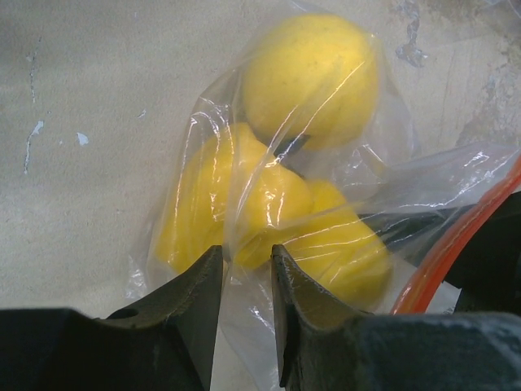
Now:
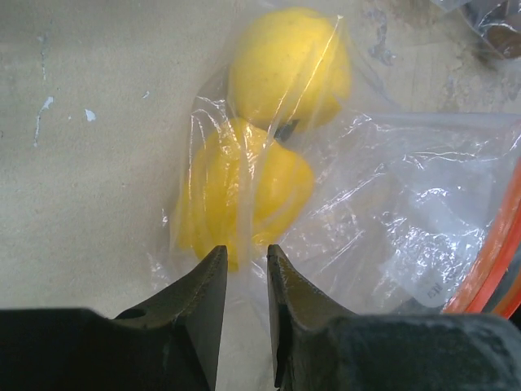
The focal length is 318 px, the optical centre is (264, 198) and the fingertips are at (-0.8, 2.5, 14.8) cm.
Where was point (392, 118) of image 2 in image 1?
[419, 129]
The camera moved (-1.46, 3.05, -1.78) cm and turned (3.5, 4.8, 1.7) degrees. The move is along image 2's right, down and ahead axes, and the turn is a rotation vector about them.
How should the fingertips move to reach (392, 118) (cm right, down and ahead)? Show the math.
In image 1: (419, 129)
Lens distortion: small
Corrected for the turn = (419, 129) rotated by (-3.5, -4.8, -1.7) degrees = (384, 147)
Disparity in y = 147 - 118 = 29 px
Pixels from centre = 147 - 198 = -51 px
Depth = (focal length * move down - pixels from centre * move ahead) / disparity = (318 * 3.05 - (-51) * (-1.78)) / 29 = (969.9 - 90.78) / 29 = 879.12 / 29 = 30.3 cm
Right of the camera = (x - centre x) * depth / focal length = (392 - 264) * 30.3 / 318 = 12.2 cm
Down from the camera = (y - centre y) * depth / focal length = (118 - 198) * 30.3 / 318 = -7.6 cm
From the fingertips = (right, down, depth) - fingertips = (12.2, -7.6, 30.3) - (-0.8, 2.5, 14.8) = (13.0, -10.1, 15.5) cm
Would the fingertips close on that exact spot? no
